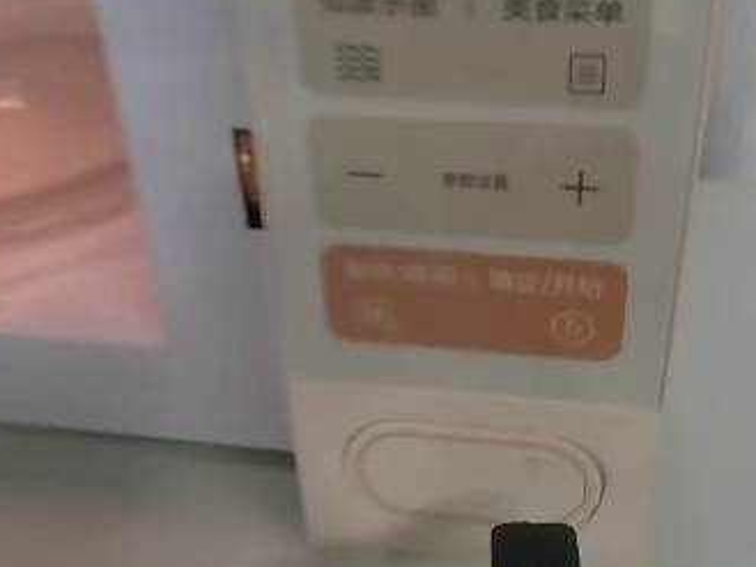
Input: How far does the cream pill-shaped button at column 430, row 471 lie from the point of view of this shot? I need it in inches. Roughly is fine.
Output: 8 in
